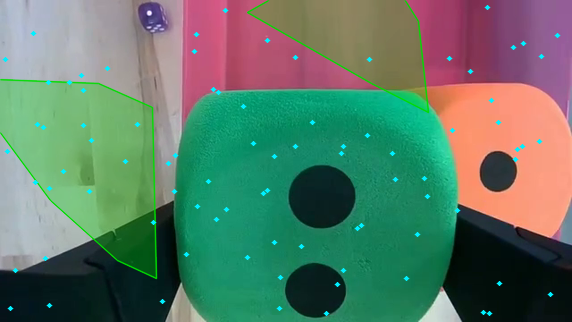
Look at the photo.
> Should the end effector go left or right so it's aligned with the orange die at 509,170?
right
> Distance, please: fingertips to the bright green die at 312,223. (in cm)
roughly 3.4 cm
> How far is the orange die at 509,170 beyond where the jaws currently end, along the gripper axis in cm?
roughly 2.1 cm
